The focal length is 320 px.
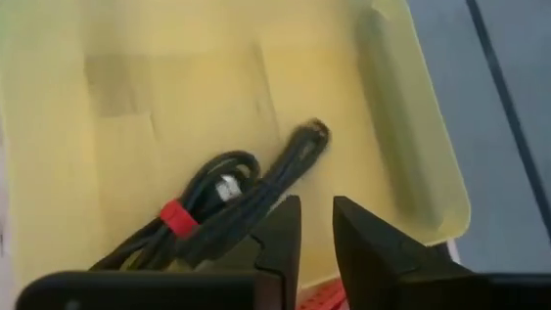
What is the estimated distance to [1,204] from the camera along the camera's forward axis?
0.658ft

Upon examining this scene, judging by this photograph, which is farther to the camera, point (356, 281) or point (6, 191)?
point (6, 191)

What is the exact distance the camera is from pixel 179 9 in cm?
20.5

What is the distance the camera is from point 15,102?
19.1cm

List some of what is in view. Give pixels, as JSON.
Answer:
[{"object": "black cable", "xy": [216, 204]}]

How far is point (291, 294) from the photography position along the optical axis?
7.2cm

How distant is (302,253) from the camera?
22.3cm

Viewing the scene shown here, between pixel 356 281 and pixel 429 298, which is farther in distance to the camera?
pixel 356 281

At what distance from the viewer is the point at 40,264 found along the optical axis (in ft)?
0.652

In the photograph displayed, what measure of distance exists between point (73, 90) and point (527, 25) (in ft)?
7.484

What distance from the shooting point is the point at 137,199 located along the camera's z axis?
0.721 feet

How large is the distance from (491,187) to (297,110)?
1.550 m

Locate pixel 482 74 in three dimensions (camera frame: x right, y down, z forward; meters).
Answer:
(1.060, -0.412, 1.576)

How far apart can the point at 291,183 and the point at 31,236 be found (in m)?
0.167

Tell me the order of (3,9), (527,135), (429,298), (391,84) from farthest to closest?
(527,135), (391,84), (3,9), (429,298)

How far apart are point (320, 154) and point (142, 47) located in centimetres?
15.4

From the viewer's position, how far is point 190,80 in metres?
0.246

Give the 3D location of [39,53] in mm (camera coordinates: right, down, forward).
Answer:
(-145, -63, 200)
